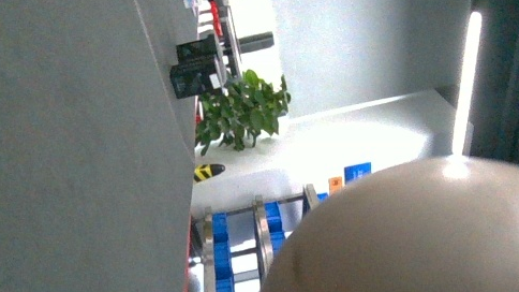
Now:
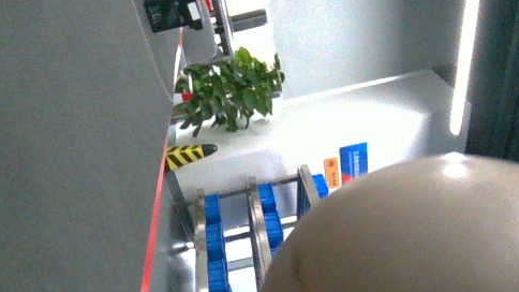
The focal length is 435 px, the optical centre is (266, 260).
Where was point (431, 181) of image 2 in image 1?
on the gripper
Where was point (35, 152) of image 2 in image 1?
[109, 280]
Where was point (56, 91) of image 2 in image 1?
[117, 213]
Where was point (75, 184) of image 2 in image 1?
[134, 291]
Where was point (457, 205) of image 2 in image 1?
on the gripper
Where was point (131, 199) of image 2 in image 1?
[169, 280]
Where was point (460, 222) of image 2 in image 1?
on the gripper
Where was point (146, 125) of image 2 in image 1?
[176, 198]
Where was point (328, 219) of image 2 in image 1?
on the gripper
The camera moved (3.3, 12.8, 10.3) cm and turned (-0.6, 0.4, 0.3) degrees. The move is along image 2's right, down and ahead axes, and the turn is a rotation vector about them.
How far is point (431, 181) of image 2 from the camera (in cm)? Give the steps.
In image 1: it moves with the camera, so can't triangulate
Depth ≈ 7.2 cm
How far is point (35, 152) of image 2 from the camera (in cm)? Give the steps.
In image 1: (109, 280)
Lens distortion: small
With the camera's turn undone = (109, 280) rotated by (0.6, -0.4, -0.3) degrees = (106, 276)
Parallax in y = 276 − 152 = 124 px
Pixels from centre = 276 − 260 = 16 px
Depth = (focal length × move down − pixels from centre × move ahead) ÷ parallax = (435 × 12.8 − 16 × 10.3) ÷ 124 = (5568 − 164.8) ÷ 124 = 5403.2 ÷ 124 = 43.6 cm
